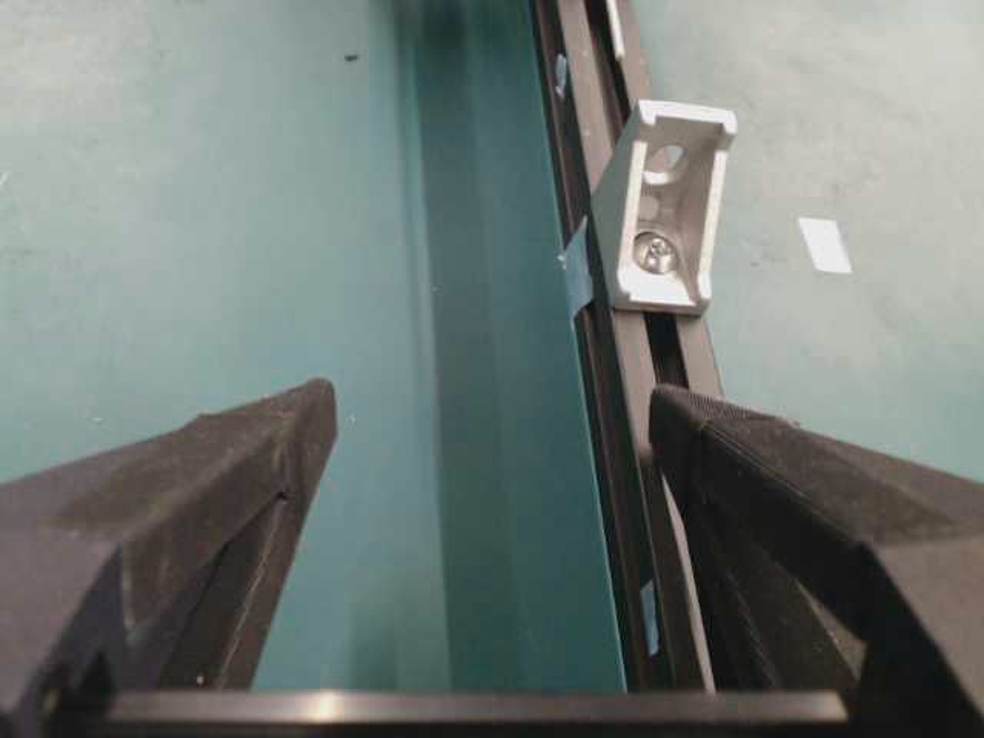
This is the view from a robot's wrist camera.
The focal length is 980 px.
- What gripper opening do I need for the bracket (centimetres)?
- Approximately 2.5 centimeters.
- Compute the depth of the bracket in camera coordinates. Report lengths in centimetres.
- The bracket sits about 19.3 centimeters away.
- How long is the bracket, measured along its longest visible side (centimetres)?
- It's about 3.8 centimeters long.
